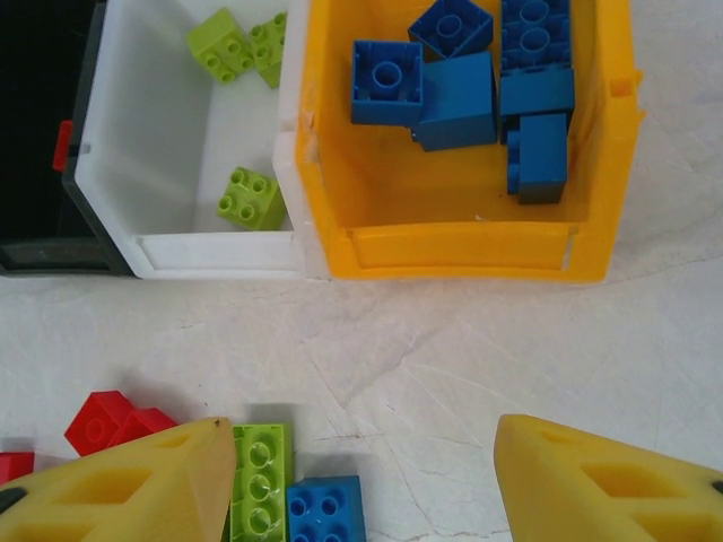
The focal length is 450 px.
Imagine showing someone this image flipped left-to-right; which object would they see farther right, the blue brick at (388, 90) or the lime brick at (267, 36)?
the lime brick

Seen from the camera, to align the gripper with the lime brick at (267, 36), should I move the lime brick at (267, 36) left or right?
right

